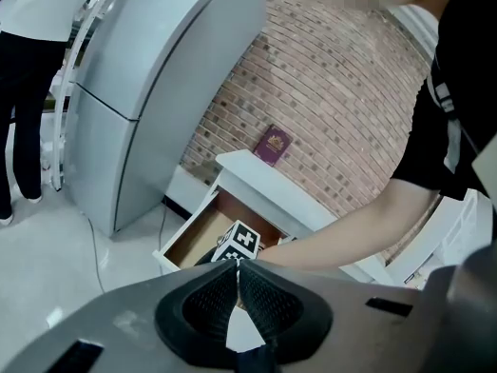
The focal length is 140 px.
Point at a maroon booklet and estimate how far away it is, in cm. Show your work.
Position in the image: (270, 146)
Endpoints: (261, 138), (284, 152)
Apparent size = sqrt((284 - 261)^2 + (152 - 138)^2) = 27 px
Physical size: about 16.2 cm
Distance from the camera = focal length * physical size / apparent size = 140 * 16.2 / 27 = 84.0 cm
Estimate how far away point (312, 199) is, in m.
0.870
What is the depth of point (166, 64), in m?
0.345
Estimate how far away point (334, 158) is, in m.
0.822
